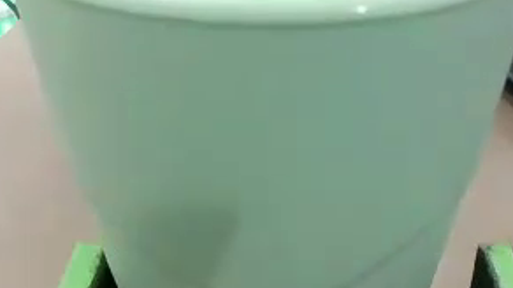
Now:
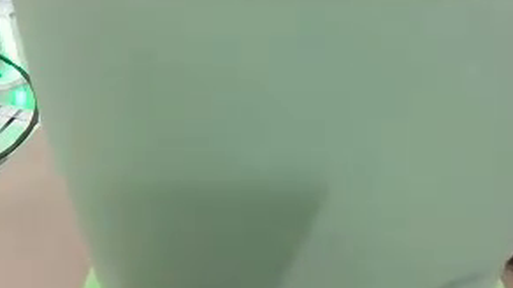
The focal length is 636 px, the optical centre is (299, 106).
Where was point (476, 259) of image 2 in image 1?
on the gripper
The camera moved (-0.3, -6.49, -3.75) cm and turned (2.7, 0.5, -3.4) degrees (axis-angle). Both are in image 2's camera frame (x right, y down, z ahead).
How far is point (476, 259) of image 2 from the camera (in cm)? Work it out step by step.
Match in image 1: it moves with the camera, so can't triangulate
Depth by eye ≈ 7.8 cm
